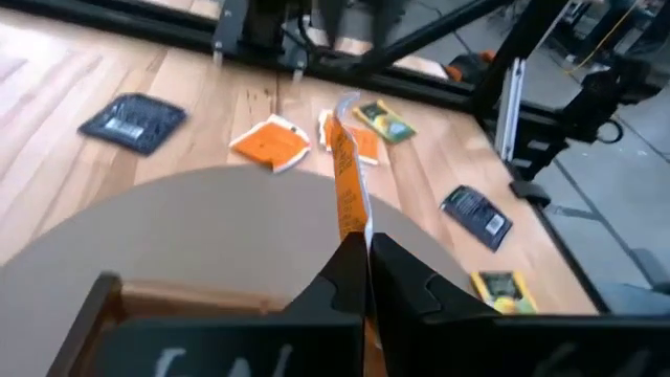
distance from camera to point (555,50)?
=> Maybe 162.8 in.
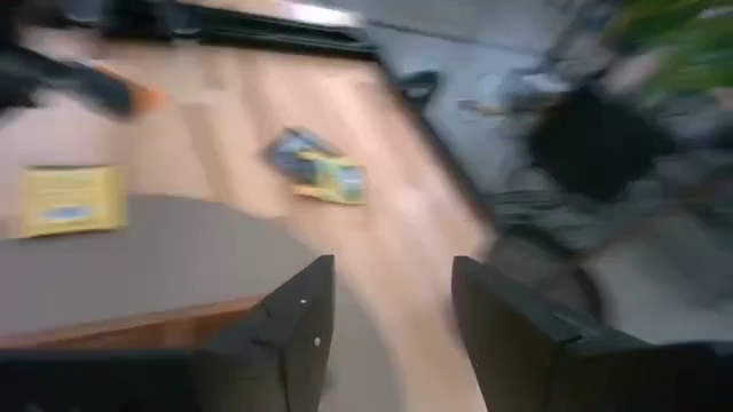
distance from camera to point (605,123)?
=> Maybe 65.3 in.
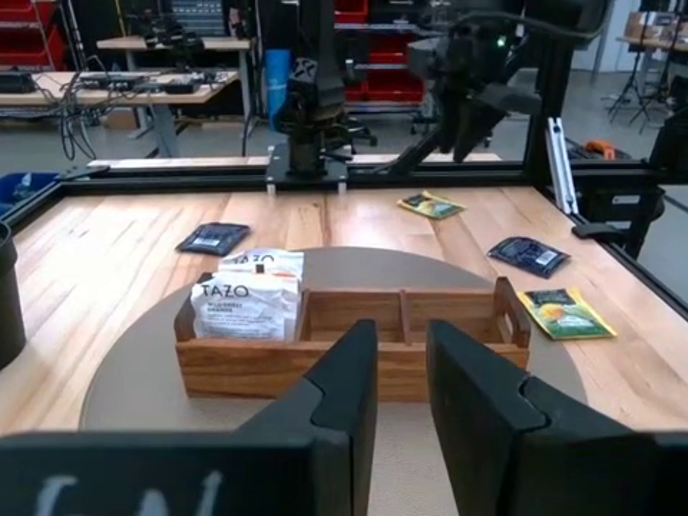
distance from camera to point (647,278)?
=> Maybe 18.9 in.
